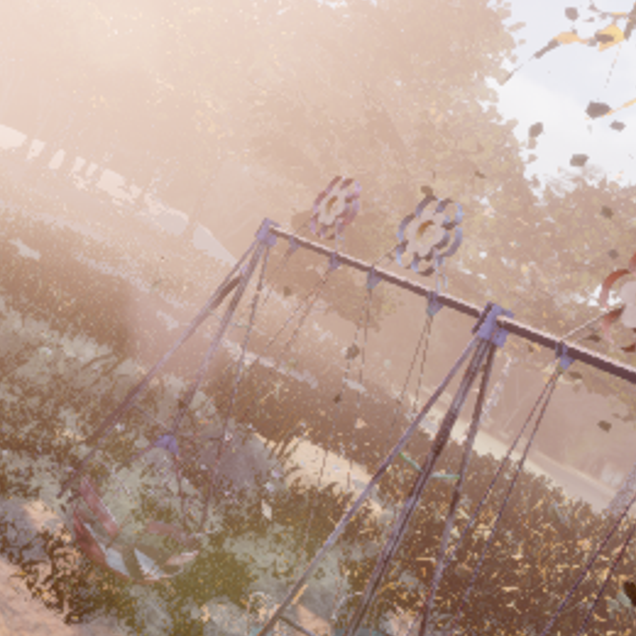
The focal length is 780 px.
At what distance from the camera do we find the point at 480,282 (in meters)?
57.1

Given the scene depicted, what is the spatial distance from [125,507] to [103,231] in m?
53.4

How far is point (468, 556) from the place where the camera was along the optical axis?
72.8 feet

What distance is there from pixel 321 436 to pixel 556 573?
271 inches

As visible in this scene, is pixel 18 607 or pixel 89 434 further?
pixel 89 434

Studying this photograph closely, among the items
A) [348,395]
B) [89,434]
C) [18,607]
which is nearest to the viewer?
[18,607]

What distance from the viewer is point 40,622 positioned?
440 inches

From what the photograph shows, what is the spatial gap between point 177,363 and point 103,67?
48511mm

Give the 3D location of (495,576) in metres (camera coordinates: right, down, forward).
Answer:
(3.91, 5.91, 21.92)

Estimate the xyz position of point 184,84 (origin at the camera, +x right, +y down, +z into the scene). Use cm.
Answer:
(-1175, -2066, 6599)

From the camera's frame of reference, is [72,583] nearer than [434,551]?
Yes

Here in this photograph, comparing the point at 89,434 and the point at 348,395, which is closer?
the point at 89,434

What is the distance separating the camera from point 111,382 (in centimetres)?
2204

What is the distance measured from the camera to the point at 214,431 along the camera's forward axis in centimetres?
2190

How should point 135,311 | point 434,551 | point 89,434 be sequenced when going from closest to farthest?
1. point 89,434
2. point 434,551
3. point 135,311

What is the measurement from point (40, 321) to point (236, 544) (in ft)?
28.9

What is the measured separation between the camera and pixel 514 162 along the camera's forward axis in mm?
52847

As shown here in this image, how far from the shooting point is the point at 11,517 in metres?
12.7

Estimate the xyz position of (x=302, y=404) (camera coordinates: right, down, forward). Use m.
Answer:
(-0.88, 2.91, 30.17)

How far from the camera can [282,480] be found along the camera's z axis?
20.5 m

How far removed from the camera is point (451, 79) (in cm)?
5276

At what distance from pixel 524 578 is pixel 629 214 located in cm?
3861

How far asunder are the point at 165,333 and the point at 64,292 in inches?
164
